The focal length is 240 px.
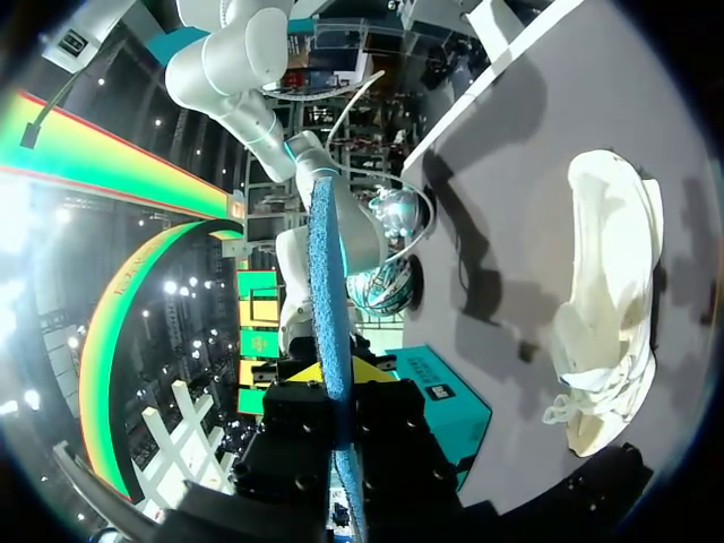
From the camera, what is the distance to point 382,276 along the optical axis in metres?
0.714

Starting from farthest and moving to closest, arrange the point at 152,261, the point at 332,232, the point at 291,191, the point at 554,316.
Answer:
the point at 152,261 → the point at 291,191 → the point at 554,316 → the point at 332,232

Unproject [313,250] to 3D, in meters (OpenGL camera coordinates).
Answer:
(-0.013, 0.006, -0.077)

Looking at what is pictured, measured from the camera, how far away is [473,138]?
1.301 feet

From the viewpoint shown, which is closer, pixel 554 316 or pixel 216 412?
pixel 554 316

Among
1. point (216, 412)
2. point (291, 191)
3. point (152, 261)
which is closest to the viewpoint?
point (291, 191)

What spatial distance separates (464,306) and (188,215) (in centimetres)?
631.0

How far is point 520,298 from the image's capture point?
0.305m

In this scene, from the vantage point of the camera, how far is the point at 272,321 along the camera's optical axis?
2.442 meters

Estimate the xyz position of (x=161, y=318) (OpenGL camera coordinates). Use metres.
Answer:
(-4.252, -1.074, -3.974)

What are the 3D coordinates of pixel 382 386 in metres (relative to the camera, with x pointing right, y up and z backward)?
(0.011, -0.044, -0.082)

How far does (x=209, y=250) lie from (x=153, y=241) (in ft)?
7.337

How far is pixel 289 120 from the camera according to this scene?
2.090 m

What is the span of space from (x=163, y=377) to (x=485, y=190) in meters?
6.228

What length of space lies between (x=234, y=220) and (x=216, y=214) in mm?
828

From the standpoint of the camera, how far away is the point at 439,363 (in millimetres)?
560

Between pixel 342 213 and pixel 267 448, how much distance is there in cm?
32.2

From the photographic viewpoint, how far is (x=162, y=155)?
12.216 ft

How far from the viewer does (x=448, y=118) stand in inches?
19.03

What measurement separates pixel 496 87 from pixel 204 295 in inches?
274.82

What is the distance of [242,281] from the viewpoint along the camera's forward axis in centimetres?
663.7

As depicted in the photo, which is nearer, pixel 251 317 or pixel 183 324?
pixel 251 317

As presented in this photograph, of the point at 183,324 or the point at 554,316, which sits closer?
the point at 554,316
